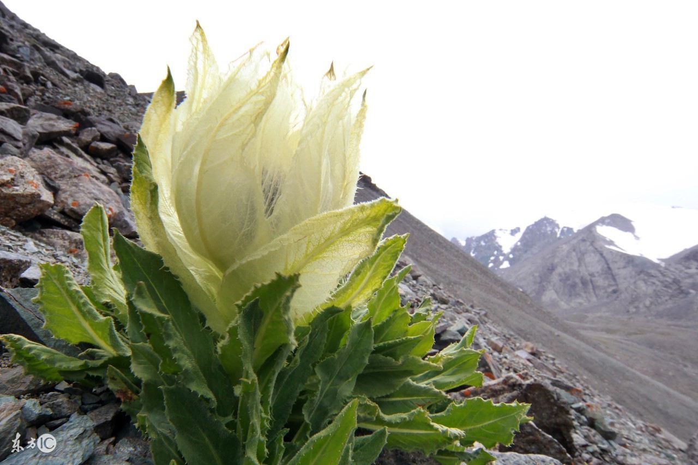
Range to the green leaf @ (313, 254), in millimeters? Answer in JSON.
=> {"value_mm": 216}
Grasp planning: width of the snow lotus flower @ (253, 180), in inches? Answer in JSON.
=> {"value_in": 4.6}
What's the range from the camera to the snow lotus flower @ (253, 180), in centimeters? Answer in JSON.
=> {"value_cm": 22.3}
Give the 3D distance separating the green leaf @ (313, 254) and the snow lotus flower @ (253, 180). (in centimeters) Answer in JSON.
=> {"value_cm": 4.7}
